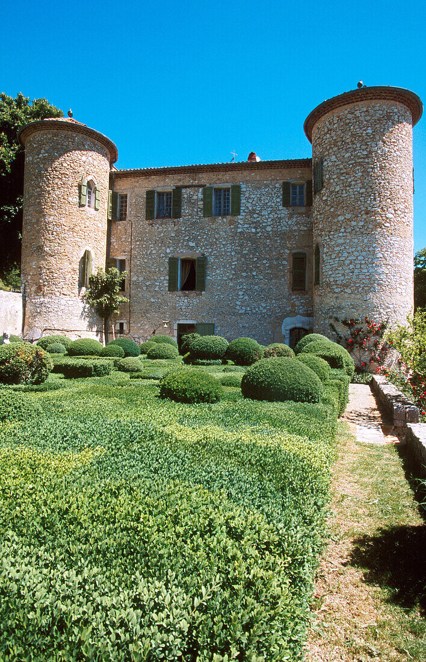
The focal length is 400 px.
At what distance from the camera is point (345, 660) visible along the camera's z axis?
2.18m

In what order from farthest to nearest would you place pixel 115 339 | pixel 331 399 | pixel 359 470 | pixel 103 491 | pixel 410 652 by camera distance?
1. pixel 115 339
2. pixel 331 399
3. pixel 359 470
4. pixel 103 491
5. pixel 410 652

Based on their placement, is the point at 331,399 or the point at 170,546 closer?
the point at 170,546

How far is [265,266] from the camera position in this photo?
17953 millimetres

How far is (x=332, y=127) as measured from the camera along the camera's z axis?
1550 centimetres

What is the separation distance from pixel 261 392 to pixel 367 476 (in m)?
2.54

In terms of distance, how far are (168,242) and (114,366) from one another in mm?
8214

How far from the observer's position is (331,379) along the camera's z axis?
8805mm

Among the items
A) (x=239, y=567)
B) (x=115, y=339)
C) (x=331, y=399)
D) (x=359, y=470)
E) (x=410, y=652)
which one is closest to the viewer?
(x=239, y=567)

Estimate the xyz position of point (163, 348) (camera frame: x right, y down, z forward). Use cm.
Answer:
(-187, 65, 1530)

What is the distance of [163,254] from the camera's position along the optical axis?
19.0 meters

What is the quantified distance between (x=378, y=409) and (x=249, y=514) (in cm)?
772

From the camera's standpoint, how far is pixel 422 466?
4.53 meters

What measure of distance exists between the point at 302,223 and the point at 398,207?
4.17 m

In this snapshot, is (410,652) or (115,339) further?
(115,339)

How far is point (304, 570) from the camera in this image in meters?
2.20

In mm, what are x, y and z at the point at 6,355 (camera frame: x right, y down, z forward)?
(-4438, 525, 8656)

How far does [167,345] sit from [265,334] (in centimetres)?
462

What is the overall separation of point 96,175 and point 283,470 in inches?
702

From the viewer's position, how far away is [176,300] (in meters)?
18.7

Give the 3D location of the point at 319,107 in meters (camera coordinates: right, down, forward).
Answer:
(4.16, -8.70, 15.65)

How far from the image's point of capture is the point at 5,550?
79.1 inches

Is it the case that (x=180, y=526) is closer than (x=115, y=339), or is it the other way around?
(x=180, y=526)
